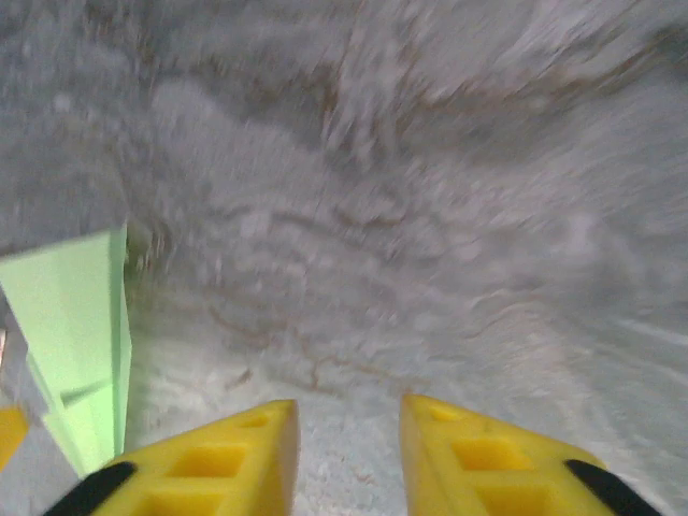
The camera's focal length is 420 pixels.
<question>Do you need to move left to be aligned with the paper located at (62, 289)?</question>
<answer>yes</answer>
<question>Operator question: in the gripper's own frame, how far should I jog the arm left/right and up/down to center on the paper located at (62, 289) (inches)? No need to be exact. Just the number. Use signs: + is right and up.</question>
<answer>[-8, -3]</answer>
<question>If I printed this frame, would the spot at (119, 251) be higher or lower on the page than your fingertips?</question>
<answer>higher</answer>
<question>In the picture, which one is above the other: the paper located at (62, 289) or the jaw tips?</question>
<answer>the paper located at (62, 289)</answer>
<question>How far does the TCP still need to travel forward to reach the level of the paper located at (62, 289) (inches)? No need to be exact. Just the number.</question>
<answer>7</answer>
